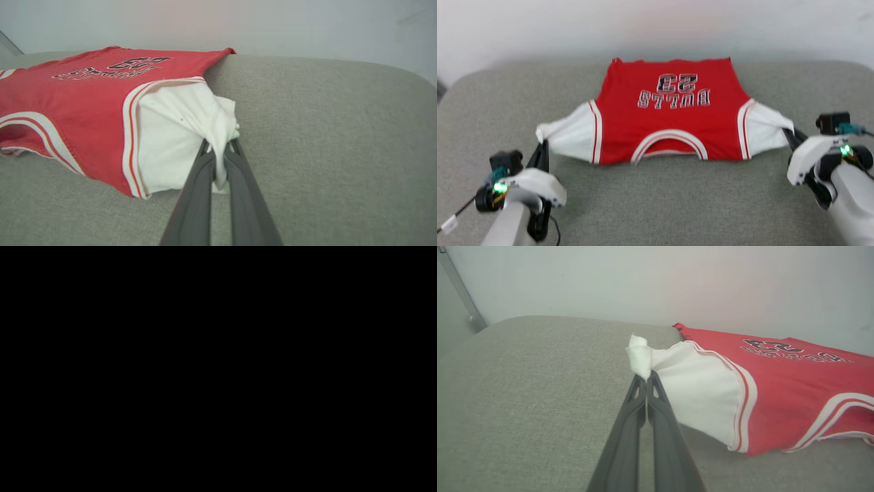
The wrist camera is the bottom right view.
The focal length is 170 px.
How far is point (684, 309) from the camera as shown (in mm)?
535

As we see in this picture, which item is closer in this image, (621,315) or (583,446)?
(583,446)

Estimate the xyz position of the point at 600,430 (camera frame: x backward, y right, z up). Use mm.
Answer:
(-178, -56, -70)

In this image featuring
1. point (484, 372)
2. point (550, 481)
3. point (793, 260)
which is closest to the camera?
point (550, 481)

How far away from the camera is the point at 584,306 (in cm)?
53.9

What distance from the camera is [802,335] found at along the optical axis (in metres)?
0.585

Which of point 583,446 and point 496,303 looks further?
point 496,303

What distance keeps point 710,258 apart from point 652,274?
16.4 centimetres

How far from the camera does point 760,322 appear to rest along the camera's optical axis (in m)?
0.558

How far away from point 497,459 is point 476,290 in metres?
0.658

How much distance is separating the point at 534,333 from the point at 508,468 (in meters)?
0.249

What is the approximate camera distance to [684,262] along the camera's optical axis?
17.78 inches

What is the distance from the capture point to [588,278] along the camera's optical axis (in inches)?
19.08

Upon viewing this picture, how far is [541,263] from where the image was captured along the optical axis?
0.462 meters

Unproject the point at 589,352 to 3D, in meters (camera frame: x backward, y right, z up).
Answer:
(-0.276, -0.105, 0.019)

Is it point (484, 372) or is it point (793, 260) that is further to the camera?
point (793, 260)

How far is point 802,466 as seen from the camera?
16.8cm

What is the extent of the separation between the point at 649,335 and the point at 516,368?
0.234m

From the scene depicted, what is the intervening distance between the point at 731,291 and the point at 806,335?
13.88 inches

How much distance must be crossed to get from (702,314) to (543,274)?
500 mm

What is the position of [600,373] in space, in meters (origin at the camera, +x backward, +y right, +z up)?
(-0.239, -0.077, -0.013)

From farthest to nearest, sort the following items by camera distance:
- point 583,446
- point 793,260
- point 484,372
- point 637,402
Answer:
point 793,260
point 484,372
point 583,446
point 637,402

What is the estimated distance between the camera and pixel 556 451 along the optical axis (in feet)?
0.517
